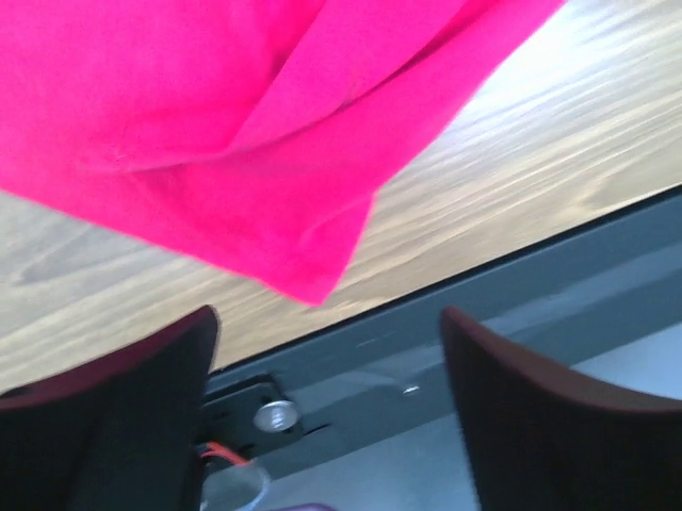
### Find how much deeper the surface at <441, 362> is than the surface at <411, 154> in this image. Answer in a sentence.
The surface at <441, 362> sits deeper in the scene than the surface at <411, 154>, by 0.089 meters.

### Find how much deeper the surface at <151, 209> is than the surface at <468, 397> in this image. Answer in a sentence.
The surface at <151, 209> sits deeper in the scene than the surface at <468, 397>, by 0.090 meters.

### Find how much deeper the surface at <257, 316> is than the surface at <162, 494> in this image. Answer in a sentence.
The surface at <257, 316> sits deeper in the scene than the surface at <162, 494>, by 0.154 meters.

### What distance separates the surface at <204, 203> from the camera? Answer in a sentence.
The picture puts the surface at <204, 203> at a depth of 0.209 meters.

